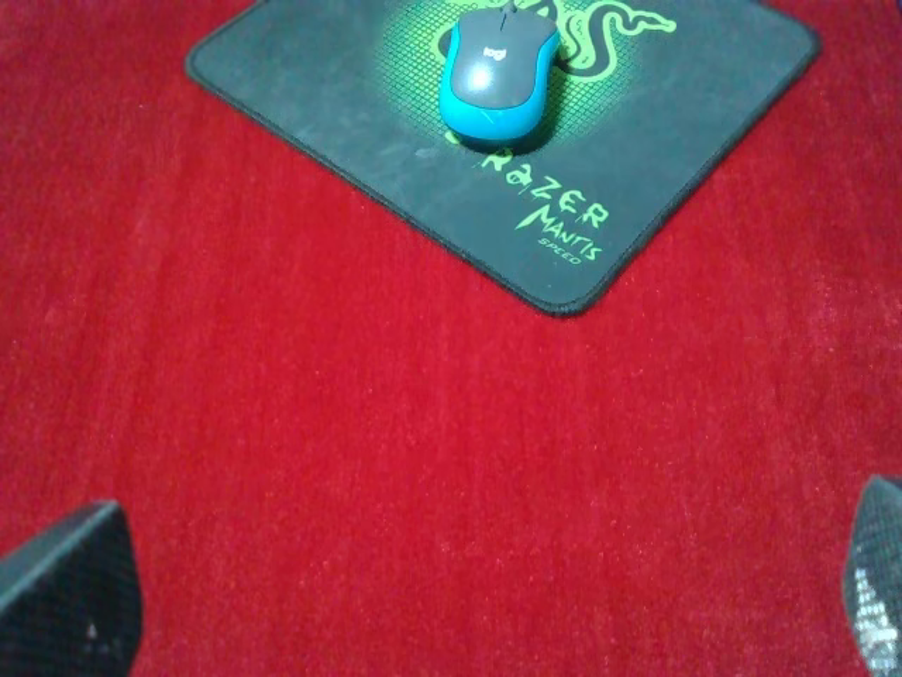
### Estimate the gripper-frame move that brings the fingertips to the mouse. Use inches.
right by 0.6 inches; up by 1.0 inches; forward by 13.3 inches

